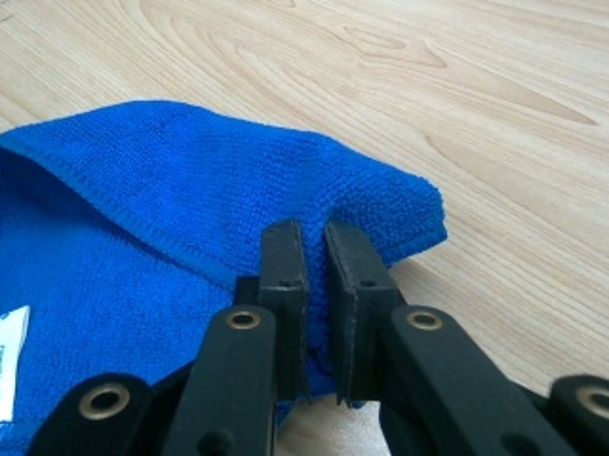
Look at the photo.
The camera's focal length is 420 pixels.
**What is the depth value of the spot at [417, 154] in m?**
about 0.186 m

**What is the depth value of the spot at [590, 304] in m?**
about 0.149 m

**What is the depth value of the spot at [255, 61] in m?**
about 0.222 m

